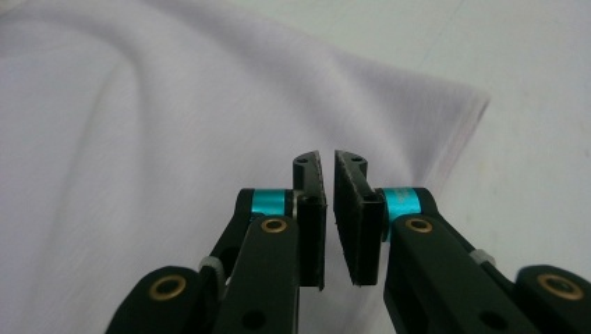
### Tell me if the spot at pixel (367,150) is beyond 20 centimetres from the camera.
no

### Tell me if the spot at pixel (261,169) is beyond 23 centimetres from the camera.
no

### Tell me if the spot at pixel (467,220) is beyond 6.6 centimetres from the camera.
yes

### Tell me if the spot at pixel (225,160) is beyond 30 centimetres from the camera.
no

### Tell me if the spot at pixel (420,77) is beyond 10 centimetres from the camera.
yes

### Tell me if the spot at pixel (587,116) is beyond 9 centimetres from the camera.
yes

